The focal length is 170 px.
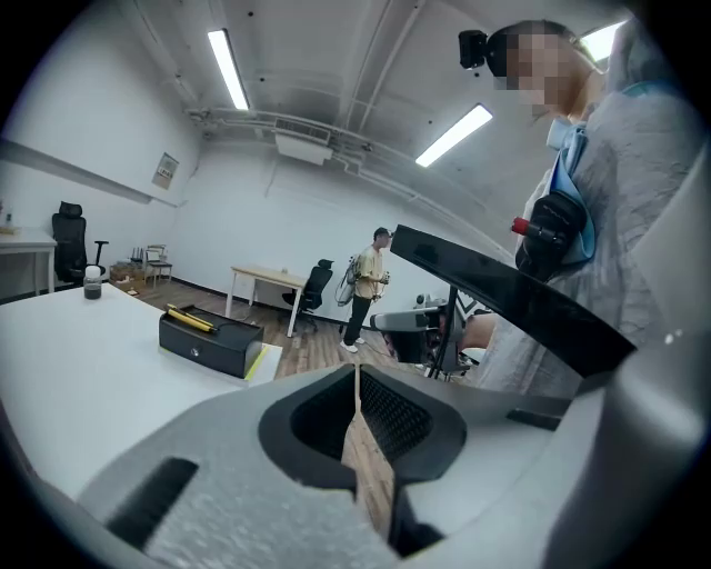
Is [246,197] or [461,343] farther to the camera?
[246,197]

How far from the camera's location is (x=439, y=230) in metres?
3.502

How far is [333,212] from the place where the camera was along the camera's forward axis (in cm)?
300.1

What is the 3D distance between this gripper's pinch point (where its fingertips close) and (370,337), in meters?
3.121

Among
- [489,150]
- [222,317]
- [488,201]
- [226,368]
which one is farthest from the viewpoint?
[488,201]

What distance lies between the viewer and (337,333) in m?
2.791

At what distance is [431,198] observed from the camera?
10.635 feet

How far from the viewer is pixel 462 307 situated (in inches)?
9.23

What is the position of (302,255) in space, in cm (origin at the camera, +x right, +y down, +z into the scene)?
(-98.5, -50.5, 300.0)

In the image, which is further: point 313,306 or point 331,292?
point 331,292

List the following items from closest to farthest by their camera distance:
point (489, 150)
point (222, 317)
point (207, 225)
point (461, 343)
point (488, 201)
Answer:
point (461, 343), point (222, 317), point (489, 150), point (207, 225), point (488, 201)

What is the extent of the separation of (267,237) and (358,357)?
2.574 m

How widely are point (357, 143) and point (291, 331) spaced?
324.3cm

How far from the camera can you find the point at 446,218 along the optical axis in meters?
3.312

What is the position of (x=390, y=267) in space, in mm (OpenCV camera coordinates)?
(704, -308, 3373)

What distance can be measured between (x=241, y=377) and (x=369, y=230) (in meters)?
3.172

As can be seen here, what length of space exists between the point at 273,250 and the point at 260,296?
88.7cm

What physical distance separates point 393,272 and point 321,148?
8.611ft

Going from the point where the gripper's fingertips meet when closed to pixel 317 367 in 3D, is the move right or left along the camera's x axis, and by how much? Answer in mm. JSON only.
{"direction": "left", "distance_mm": 436}

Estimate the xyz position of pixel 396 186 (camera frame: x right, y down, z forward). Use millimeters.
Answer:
(723, -1740, 2745)

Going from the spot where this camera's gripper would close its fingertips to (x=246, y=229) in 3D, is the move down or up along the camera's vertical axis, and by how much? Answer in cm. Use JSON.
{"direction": "up", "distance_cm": 103.3}

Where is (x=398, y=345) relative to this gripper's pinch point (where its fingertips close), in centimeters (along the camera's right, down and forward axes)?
(6.0, 4.8, 14.7)

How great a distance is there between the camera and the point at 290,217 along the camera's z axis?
2856 millimetres

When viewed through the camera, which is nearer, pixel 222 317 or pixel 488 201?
pixel 222 317

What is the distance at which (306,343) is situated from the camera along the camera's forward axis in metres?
2.150

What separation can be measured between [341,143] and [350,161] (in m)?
0.366

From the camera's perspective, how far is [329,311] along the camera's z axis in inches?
128.08
